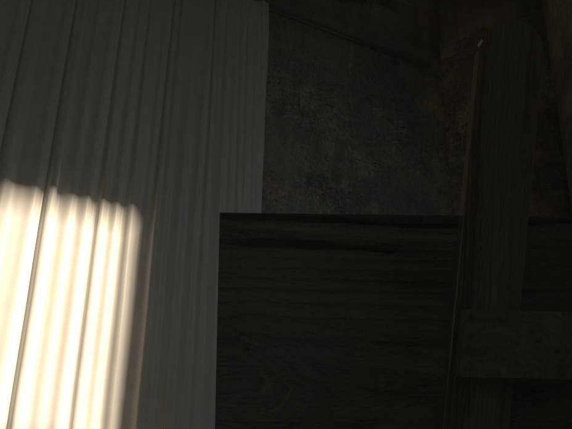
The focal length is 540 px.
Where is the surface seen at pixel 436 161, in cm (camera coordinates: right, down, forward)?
(289, -101, 1061)

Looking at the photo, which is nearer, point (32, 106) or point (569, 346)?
point (569, 346)

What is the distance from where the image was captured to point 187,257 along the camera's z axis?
24.7ft

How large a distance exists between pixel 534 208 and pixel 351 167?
333cm

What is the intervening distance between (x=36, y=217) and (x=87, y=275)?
3.16 feet

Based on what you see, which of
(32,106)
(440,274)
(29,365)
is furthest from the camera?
(32,106)

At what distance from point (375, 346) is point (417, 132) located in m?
10.7

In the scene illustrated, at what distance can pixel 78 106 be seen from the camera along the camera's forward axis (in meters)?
7.67

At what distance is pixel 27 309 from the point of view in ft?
21.0

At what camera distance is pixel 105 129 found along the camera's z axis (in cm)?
775

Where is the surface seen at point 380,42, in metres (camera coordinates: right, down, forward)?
(1.84, -3.33, 11.07)

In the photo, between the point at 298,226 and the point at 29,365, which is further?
the point at 29,365

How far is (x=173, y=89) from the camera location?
840 centimetres

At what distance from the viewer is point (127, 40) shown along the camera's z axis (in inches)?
329

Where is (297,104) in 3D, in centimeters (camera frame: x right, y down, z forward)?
(20, -187, 959)

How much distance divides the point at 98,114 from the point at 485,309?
26.1 ft

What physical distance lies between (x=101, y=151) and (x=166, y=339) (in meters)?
2.78

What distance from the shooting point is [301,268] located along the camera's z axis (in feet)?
1.33

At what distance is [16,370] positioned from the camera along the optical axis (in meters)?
6.11

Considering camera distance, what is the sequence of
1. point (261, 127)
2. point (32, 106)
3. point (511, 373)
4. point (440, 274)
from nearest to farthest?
point (511, 373) < point (440, 274) < point (32, 106) < point (261, 127)

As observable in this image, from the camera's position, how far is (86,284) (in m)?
6.83

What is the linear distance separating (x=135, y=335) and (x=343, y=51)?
6635 mm

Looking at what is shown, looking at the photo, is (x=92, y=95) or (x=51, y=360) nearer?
(x=51, y=360)
